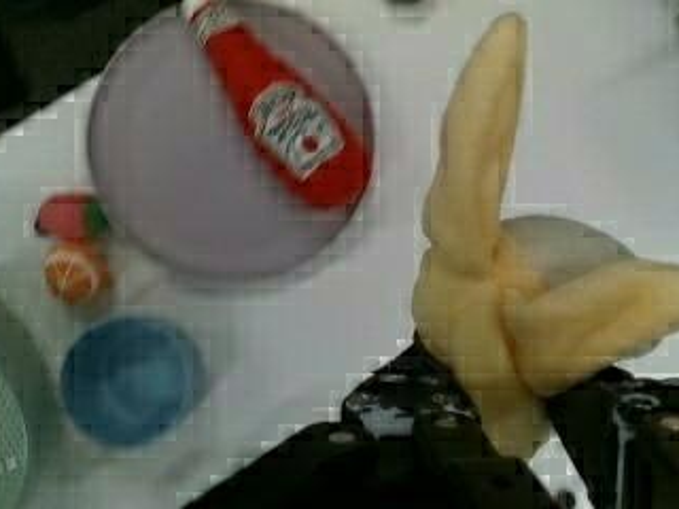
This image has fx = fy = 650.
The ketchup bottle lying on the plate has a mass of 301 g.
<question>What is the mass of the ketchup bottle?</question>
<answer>301 g</answer>
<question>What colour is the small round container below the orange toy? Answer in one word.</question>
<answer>Blue</answer>
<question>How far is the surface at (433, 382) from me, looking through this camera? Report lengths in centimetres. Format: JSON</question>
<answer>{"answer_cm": 13.6}</answer>
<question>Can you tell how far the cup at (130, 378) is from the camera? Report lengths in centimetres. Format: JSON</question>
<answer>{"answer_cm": 54.6}</answer>
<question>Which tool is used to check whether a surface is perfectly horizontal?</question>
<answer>a spirit level</answer>
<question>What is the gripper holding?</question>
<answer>a soft yellow peeled-banana toy</answer>
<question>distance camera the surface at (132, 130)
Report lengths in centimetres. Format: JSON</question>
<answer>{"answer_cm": 53.3}</answer>
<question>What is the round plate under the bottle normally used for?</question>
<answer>serving food</answer>
